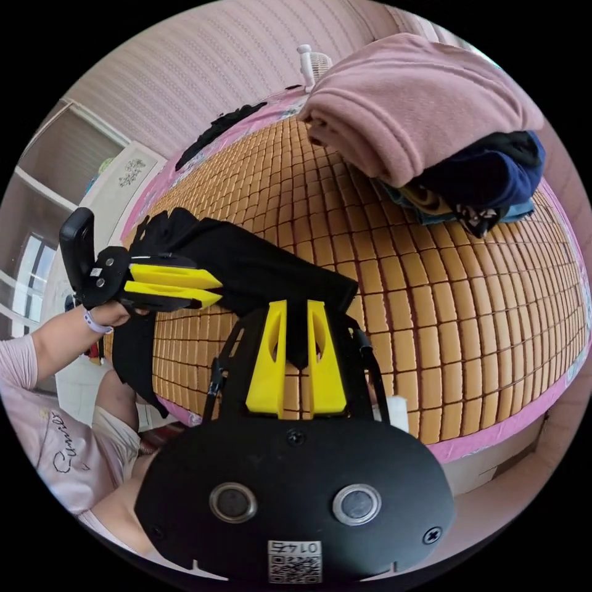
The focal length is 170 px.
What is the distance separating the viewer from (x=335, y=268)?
0.216m

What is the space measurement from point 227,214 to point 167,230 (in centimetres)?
29.5

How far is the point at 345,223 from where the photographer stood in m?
0.226

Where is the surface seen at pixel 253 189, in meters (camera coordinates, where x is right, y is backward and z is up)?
(-0.101, -0.342, 0.260)

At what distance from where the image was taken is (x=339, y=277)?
0.200 meters

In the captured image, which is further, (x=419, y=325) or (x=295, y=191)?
(x=295, y=191)

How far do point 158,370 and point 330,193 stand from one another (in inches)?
20.35

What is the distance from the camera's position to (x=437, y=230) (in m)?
0.172

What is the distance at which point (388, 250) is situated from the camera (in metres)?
0.194

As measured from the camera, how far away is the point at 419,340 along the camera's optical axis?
157 mm

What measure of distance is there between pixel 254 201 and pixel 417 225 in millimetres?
305

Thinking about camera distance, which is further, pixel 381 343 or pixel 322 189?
pixel 322 189

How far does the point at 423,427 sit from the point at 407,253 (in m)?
0.204

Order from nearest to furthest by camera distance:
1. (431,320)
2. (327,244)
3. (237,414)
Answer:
(237,414) < (431,320) < (327,244)

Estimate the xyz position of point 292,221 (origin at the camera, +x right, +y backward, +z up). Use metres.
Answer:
(-0.007, -0.264, 0.132)

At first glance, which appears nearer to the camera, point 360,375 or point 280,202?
point 360,375

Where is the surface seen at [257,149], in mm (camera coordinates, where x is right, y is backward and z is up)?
(-125, -415, 484)

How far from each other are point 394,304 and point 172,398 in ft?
1.419

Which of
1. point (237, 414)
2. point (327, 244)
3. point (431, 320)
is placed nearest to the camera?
point (237, 414)

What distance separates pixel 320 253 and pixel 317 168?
0.211 meters

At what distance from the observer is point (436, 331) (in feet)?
0.493

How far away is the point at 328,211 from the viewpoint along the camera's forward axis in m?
0.244

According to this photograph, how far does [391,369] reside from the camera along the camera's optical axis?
0.161 meters
